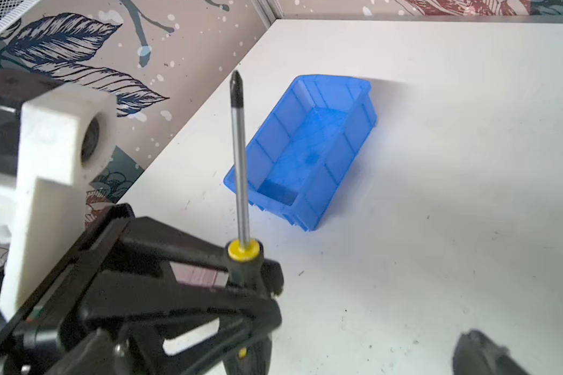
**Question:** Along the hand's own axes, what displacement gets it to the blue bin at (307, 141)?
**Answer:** right by 3.7 cm, down by 15.4 cm and forward by 41.8 cm

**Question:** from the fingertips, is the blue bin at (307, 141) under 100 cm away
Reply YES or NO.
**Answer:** YES

